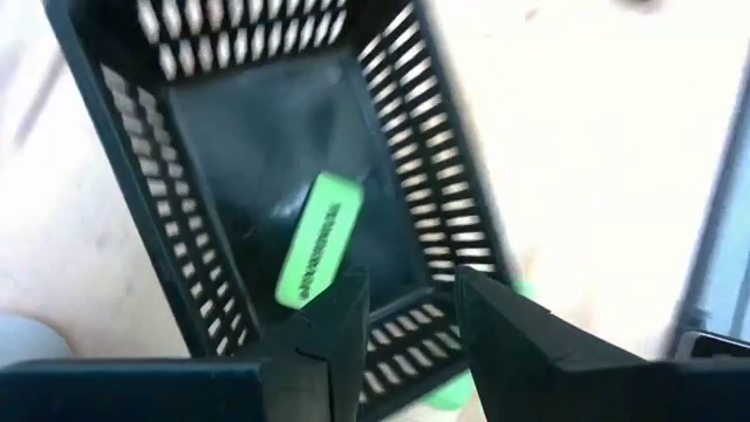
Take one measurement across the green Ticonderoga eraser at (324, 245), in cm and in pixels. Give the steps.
Physical size ~ 2.3 cm
Opposite edges: (295, 235), (344, 252)
Apparent size = sqrt((344 - 295)**2 + (252 - 235)**2) = 52 px
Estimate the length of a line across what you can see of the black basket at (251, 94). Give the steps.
Physical size ~ 11.0 cm
Opposite edges: (143, 238), (454, 108)
Apparent size = sqrt((454 - 143)**2 + (238 - 108)**2) = 337 px
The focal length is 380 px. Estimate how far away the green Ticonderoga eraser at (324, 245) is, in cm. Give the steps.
Distance = focal length * physical size / apparent size = 380 * 2.3 / 52 = 16.8 cm
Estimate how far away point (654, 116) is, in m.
0.25
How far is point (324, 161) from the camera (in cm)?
17.5
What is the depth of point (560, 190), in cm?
22.2
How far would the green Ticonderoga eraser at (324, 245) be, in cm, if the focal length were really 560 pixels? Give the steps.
Distance = focal length * physical size / apparent size = 560 * 2.3 / 52 = 24.8 cm
